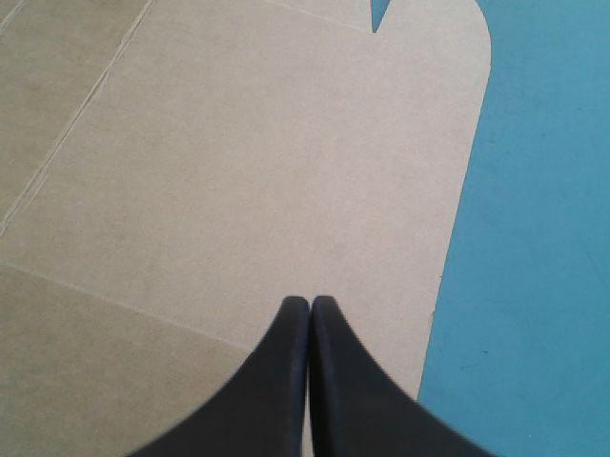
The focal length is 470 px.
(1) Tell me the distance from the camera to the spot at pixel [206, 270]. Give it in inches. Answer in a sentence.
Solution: The depth is 12.1 in.
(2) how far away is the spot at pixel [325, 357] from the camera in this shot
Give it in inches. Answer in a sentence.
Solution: It's about 3.5 in away.
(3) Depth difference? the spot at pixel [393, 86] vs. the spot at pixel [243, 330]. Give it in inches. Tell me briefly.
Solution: by 3.4 in
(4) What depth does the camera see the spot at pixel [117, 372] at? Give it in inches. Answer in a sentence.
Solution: I'd estimate 11.0 in.
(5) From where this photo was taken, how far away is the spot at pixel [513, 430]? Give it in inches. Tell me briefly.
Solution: About 11.1 in.
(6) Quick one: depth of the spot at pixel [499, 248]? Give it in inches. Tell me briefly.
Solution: Estimated at 12.9 in.
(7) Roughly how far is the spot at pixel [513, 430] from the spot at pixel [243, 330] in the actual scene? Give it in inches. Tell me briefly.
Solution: Roughly 6.8 in.
